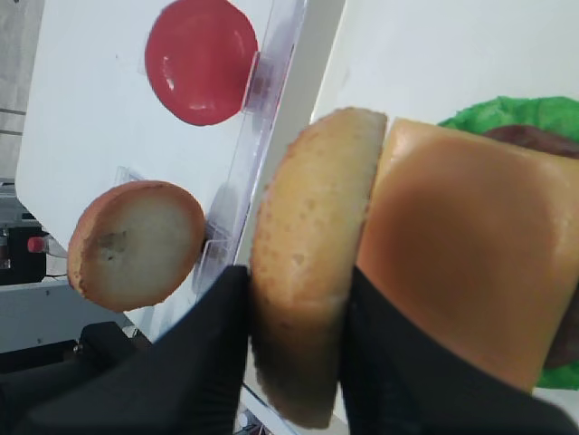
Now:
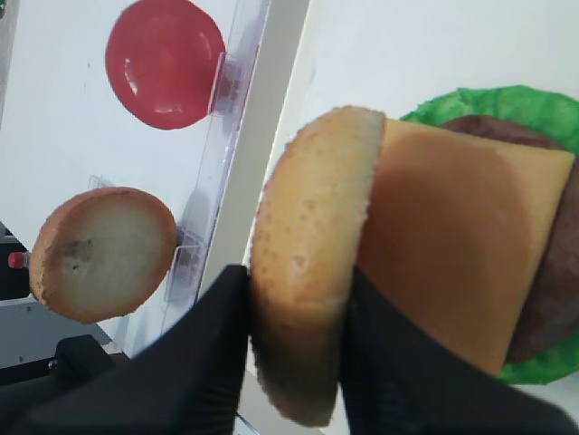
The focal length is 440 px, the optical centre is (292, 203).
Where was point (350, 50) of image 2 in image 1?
[385, 52]
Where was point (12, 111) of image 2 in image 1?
[39, 99]
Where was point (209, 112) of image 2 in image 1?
[241, 110]
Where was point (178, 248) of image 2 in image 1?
[208, 242]
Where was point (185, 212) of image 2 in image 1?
[212, 206]
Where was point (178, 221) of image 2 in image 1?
[206, 215]
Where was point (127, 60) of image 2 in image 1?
[165, 58]
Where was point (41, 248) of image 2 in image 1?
[79, 239]
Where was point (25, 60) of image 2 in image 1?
[53, 49]
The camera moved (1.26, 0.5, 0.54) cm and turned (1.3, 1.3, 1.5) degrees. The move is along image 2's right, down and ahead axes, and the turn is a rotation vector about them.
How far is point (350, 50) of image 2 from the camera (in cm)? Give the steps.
Same point in image 1: (385, 52)
Lens distortion: small
With the camera's turn undone = (385, 52) rotated by (-1.3, -1.3, -1.5) degrees = (370, 61)
Shift in x = 370 - 350 = 20 px
Pixels from centre = 370 - 292 = 78 px
Depth = (focal length * move right - pixels from centre * move ahead) / shift = (440 * 1.26 - 78 * 0.54) / 20 = (554.4 - 42.12) / 20 = 512.28 / 20 = 25.6 cm
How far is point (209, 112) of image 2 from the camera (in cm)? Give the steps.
Same point in image 1: (241, 110)
Lens distortion: small
With the camera's turn undone = (241, 110) rotated by (-1.3, -1.3, -1.5) degrees = (229, 122)
Shift in x = 229 - 209 = 20 px
Pixels from centre = 229 - 292 = -63 px
Depth = (focal length * move right - pixels from centre * move ahead) / shift = (440 * 1.26 - (-63) * 0.54) / 20 = (554.4 - (-34.02)) / 20 = 588.42 / 20 = 29.4 cm
